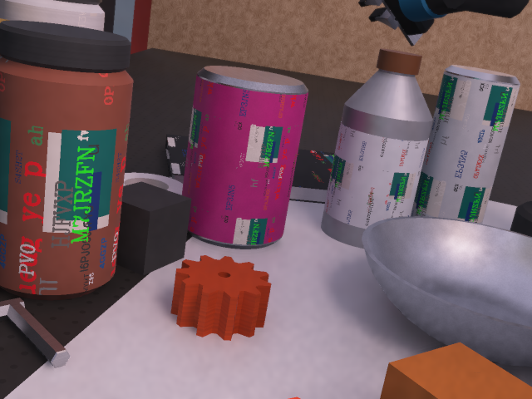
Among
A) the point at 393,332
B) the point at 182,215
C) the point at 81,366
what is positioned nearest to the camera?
the point at 81,366

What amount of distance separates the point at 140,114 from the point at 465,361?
61.6cm

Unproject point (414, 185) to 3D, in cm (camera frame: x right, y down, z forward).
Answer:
(10.6, -1.0, 46.7)

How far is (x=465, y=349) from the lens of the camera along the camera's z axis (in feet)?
0.84

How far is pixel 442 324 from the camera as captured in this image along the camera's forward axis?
1.020ft

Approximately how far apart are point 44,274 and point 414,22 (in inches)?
25.16

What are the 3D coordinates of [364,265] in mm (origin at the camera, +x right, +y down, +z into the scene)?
(66, 44, 437)

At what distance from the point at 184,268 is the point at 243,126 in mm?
106

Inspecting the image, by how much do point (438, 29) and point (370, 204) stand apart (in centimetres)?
114.9

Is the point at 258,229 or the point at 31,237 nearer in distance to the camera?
the point at 31,237

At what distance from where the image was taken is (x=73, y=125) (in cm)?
29.7

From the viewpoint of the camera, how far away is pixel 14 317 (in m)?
0.30

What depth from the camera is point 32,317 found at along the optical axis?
0.29 m

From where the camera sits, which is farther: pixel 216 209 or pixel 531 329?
pixel 216 209

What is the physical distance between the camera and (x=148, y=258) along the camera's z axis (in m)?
0.37

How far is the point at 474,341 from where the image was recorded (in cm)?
30.7

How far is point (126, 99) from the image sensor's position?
317mm
